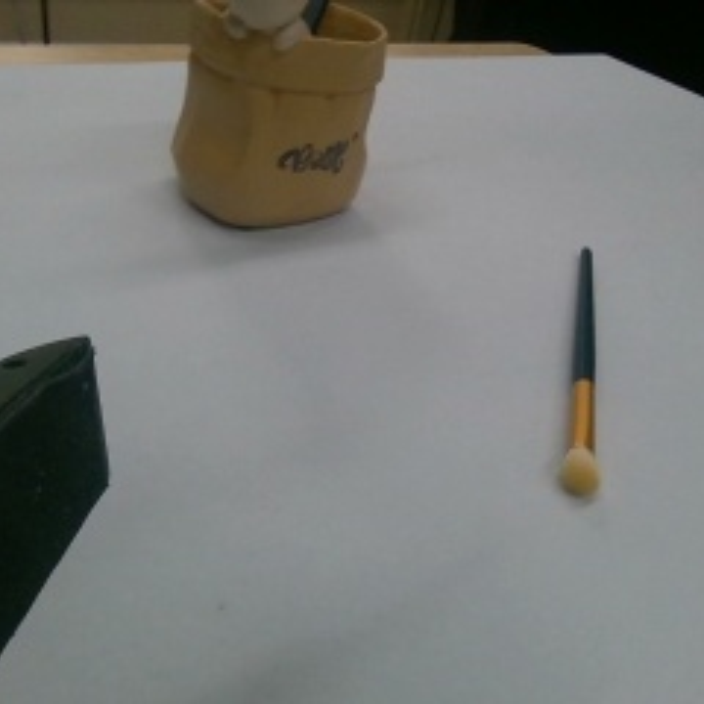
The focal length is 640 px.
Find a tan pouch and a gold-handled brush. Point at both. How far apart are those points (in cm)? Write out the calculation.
Tan pouch: at (268, 148), depth ≈ 24.4 cm
Gold-handled brush: at (579, 473), depth ≈ 18.6 cm
Gap across the image ≈ 15.0 cm
Depth gap = 24.4 - 18.6 = 5.8 cm
Total distance = √(gap across the image² + depth gap²) = √(15.0² + 5.8²) = 16.1 cm
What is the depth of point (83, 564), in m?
0.144
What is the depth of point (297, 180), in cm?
25.7
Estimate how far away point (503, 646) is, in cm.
14.8
